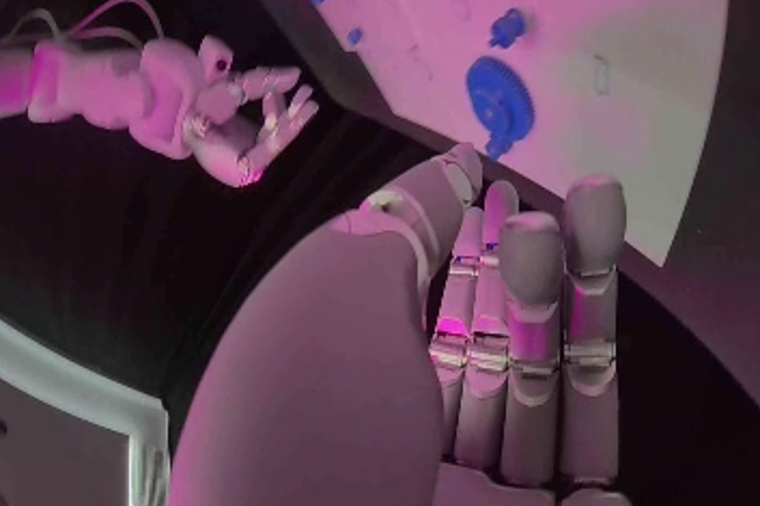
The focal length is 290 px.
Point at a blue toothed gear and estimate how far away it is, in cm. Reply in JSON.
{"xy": [502, 104], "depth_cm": 19.5}
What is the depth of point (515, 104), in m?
0.191
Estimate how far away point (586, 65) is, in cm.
12.8
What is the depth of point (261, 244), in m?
1.254
